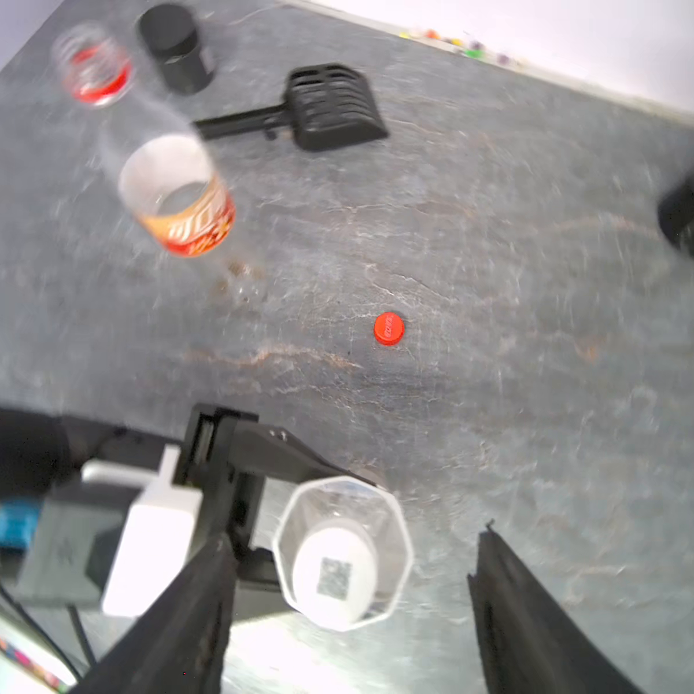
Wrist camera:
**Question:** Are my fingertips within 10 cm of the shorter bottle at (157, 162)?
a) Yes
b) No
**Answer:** b

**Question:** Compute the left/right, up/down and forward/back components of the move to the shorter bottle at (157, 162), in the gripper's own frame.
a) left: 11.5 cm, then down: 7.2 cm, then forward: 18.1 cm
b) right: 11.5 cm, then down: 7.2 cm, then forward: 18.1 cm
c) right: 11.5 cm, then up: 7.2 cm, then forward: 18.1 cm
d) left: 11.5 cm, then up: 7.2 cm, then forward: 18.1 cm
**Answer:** d

